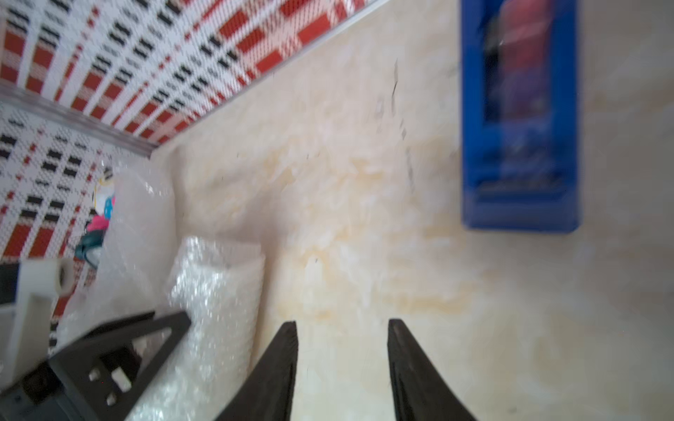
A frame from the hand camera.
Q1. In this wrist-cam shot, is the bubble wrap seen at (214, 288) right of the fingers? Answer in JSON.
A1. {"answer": false}

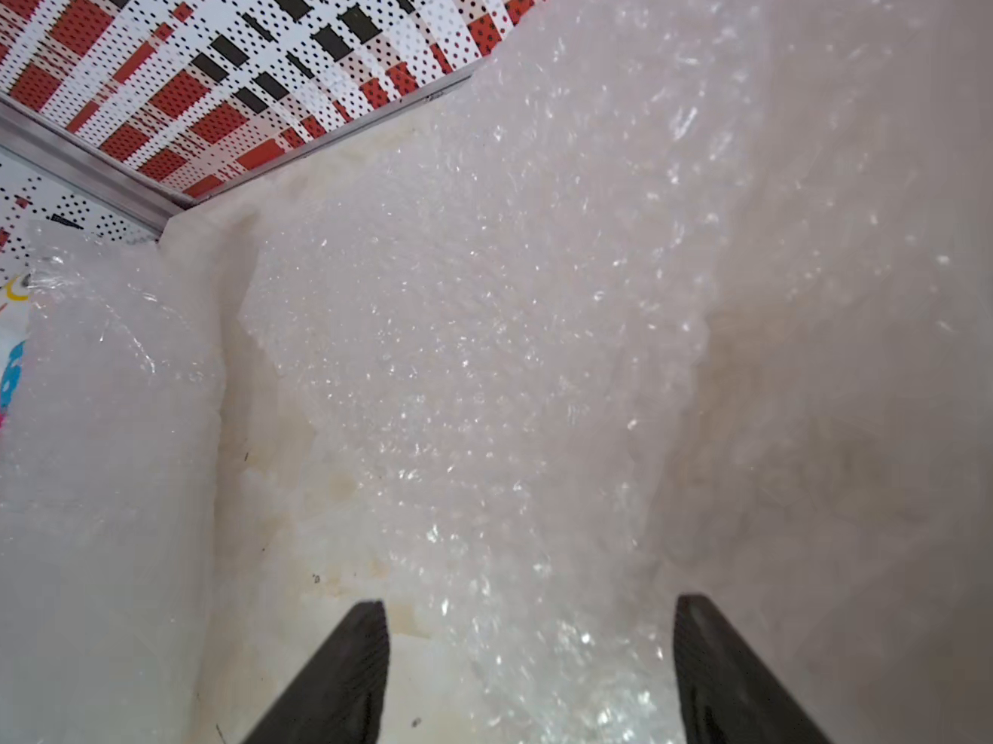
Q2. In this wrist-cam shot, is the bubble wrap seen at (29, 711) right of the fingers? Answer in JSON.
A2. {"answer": false}

